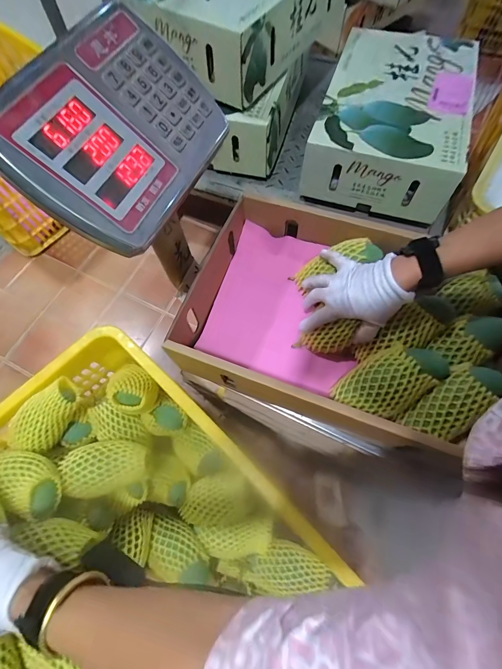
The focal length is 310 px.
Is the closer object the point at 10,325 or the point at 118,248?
the point at 118,248

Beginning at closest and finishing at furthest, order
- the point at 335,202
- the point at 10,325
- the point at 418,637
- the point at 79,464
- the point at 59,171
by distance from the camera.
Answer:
1. the point at 418,637
2. the point at 59,171
3. the point at 79,464
4. the point at 335,202
5. the point at 10,325

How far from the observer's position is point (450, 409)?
361 mm

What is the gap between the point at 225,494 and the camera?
18.80 inches

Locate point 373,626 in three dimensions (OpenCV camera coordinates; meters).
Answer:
(0.064, 0.152, 0.161)

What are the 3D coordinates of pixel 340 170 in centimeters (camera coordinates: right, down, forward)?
(17.5, -31.9, 60.2)

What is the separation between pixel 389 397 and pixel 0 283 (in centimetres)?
104.8

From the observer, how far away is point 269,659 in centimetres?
16.9

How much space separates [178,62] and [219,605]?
1.758 ft

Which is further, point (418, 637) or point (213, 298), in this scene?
point (213, 298)

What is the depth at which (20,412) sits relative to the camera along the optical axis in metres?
0.447

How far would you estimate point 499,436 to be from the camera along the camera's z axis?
245 millimetres

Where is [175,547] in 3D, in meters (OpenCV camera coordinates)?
(-0.115, 0.324, 0.470)

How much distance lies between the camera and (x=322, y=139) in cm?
57.3

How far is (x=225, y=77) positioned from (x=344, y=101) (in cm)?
23.6

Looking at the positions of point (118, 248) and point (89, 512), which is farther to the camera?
point (89, 512)

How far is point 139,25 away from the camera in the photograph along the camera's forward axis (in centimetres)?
33.5

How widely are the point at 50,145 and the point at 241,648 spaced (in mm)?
414

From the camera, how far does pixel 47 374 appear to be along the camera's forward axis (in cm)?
45.6

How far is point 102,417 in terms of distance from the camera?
0.478m

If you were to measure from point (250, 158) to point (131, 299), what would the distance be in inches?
19.54

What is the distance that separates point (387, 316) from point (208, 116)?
0.333 meters

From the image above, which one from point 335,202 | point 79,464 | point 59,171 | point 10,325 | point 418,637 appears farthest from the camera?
point 10,325
